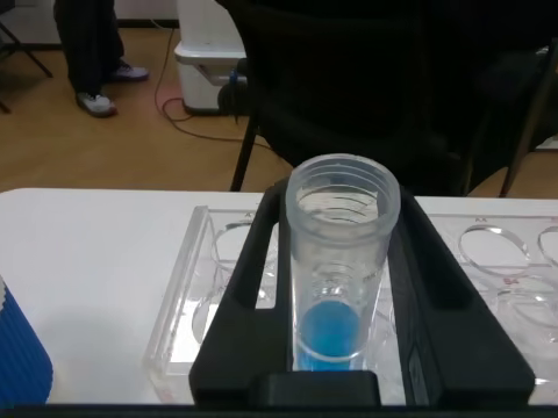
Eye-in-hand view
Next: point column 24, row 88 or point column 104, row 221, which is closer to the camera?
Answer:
point column 104, row 221
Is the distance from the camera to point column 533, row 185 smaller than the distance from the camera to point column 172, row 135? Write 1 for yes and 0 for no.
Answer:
1
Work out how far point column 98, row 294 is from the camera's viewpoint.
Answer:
23 centimetres
